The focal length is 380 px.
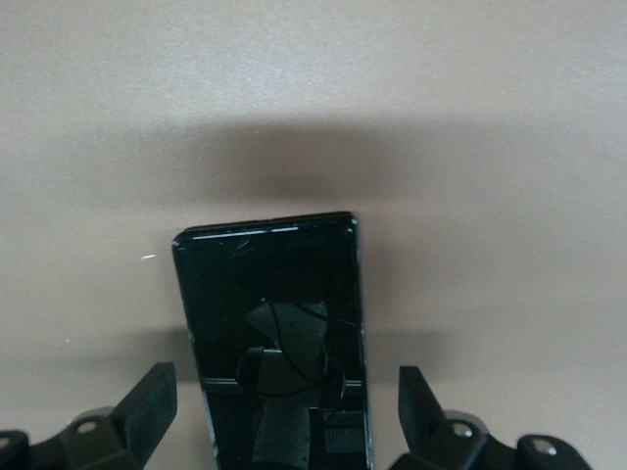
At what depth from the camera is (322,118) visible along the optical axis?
13.9 cm

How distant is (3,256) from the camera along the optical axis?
0.489 ft

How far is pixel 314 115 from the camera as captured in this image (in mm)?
138

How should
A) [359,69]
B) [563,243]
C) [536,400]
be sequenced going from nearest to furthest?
[359,69] → [563,243] → [536,400]

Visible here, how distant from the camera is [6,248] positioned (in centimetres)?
14.8

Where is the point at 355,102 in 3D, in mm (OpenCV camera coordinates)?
(14, -49, 137)

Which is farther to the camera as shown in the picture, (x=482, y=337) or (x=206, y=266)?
(x=482, y=337)

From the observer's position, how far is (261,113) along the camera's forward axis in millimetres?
137

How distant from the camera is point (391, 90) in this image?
13.6 centimetres

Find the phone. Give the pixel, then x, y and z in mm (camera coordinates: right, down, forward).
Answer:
(274, 313), at (-16, 30, 148)

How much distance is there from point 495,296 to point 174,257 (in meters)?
0.132

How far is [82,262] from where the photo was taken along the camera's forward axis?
0.151 meters

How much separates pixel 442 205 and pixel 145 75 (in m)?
0.119

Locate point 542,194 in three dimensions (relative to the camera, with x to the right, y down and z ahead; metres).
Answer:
(0.089, -0.017, 0.149)

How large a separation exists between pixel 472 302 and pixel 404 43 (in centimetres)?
10.6

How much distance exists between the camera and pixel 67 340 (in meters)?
0.161

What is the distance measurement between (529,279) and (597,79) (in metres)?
0.080
